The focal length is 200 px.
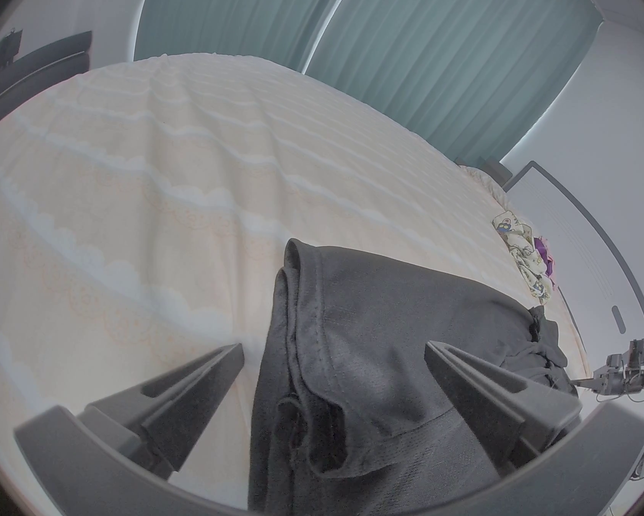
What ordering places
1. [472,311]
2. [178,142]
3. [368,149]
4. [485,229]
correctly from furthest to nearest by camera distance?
1. [485,229]
2. [368,149]
3. [472,311]
4. [178,142]

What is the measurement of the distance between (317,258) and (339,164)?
17.8 cm

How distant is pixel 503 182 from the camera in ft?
3.840

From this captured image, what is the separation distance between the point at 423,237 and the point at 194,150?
264 millimetres

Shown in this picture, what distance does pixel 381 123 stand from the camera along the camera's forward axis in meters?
0.665

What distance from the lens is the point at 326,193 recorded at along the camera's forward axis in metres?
0.189

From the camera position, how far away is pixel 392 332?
4.73 inches

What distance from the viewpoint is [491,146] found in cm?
123.5

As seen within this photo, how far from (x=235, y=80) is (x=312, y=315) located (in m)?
0.507

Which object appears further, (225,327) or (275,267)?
(275,267)

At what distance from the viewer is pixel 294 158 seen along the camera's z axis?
20.5 cm

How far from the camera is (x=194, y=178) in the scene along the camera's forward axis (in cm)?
12.7

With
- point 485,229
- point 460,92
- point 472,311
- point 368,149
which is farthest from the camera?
point 460,92

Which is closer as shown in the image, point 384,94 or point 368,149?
point 368,149

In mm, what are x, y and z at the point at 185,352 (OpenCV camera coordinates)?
(-59, 41, 72)

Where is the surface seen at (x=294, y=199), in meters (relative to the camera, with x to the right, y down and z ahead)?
(-0.023, -0.049, 0.162)

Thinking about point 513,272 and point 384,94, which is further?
point 384,94

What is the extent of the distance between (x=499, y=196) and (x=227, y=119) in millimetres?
1374

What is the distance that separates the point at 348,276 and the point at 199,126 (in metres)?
0.215

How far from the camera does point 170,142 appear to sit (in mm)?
135

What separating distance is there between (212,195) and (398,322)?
0.510 feet

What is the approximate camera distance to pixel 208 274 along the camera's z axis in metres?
0.096

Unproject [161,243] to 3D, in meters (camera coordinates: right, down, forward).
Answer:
(-0.089, -0.007, 0.092)
